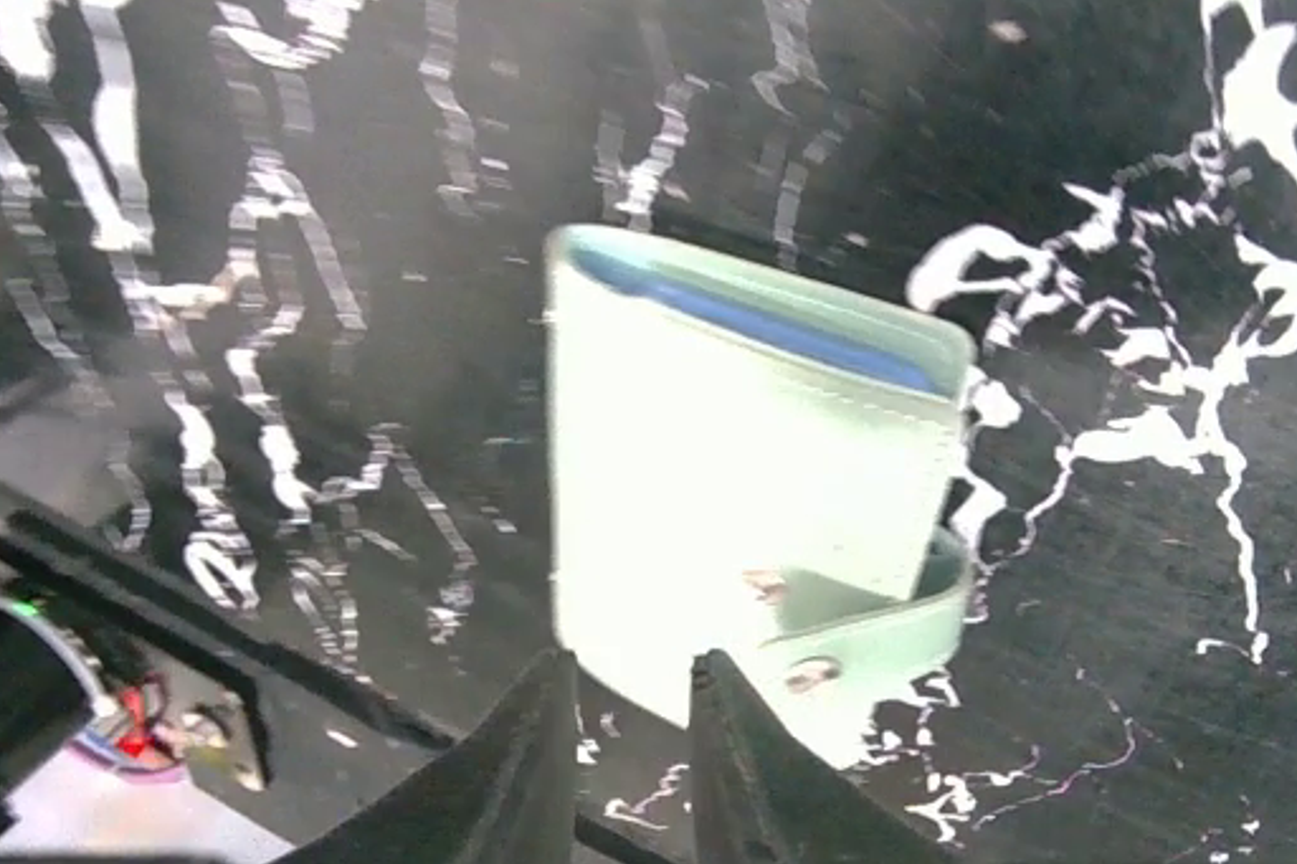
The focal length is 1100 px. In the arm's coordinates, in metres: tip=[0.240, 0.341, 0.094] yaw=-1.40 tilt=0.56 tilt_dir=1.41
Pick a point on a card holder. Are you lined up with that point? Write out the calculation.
Card holder: at (735, 502)
Spot straight below the gripper: (818, 424)
Gap right in the image ≈ -0.014 m
Gap up in the image ≈ -0.022 m
Image right, in the arm's axes = (cos(yaw), sin(yaw)) = (cos(-1.40), sin(-1.40)) = (0.170, -0.985)
Image up, in the arm's axes = (-sin(yaw), cos(yaw)) = (0.985, 0.170)
Move = gap right × image right + gap up × image up = -0.014 × (0.170, -0.985) + (-0.022) × (0.985, 0.170) = (-0.024, 0.010) m
Goal = tip + move = (0.240, 0.341) + (-0.024, 0.010) = (0.216, 0.351) m
Length of the move = √((-0.024)² + 0.010²) = 0.026 m
Lined up (within 0.02 m)? 0.026 ≥ 0.02, so no
